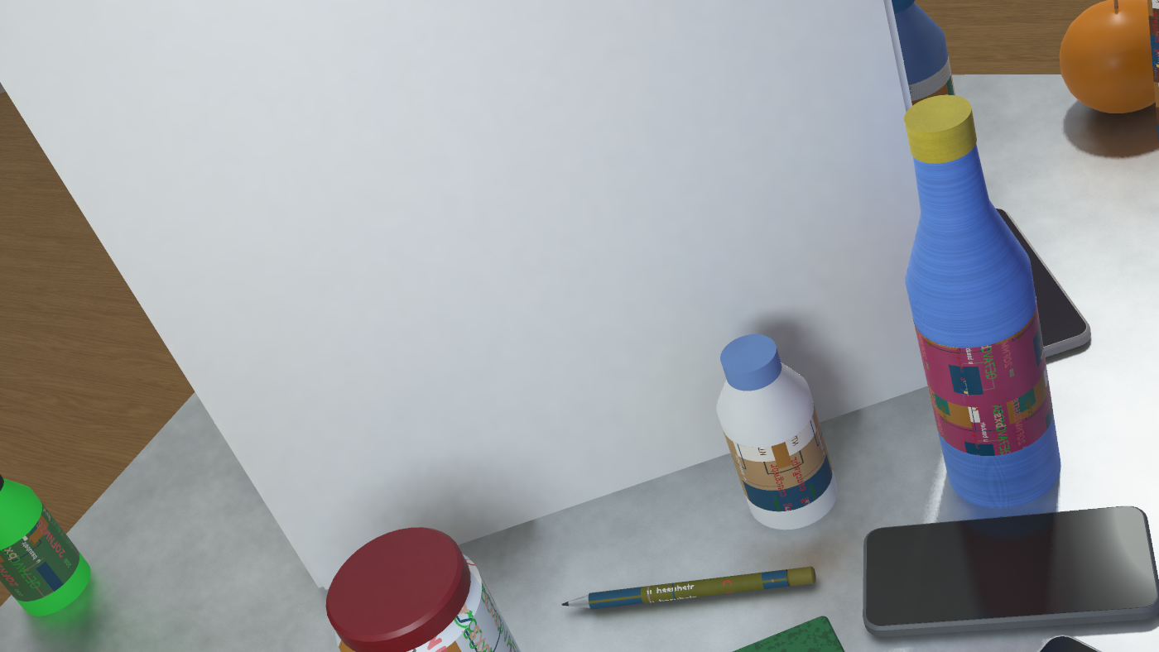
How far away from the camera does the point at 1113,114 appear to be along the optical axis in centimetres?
101.1

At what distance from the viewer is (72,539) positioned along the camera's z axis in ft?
3.292

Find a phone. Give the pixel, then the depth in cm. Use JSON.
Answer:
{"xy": [1010, 572], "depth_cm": 73.2}

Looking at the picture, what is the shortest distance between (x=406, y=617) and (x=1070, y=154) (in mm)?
580

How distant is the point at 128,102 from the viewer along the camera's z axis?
0.688 m

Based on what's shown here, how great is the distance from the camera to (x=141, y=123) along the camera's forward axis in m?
0.695

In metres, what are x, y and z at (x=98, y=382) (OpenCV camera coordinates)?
(-0.873, 0.103, 2.657)

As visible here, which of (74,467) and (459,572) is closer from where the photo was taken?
(459,572)

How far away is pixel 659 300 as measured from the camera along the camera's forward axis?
2.622 feet

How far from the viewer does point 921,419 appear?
844 mm

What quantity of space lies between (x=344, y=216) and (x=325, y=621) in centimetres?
26.5

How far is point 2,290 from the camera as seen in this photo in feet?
10.005

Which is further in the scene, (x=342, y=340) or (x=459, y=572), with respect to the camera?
(x=342, y=340)

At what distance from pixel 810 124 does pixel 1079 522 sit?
0.244m

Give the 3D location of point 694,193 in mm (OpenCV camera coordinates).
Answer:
(60, -69, 762)

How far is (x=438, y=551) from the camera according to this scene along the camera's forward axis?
0.696 m

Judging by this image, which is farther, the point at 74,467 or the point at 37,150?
the point at 37,150

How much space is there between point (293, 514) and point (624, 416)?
200 mm
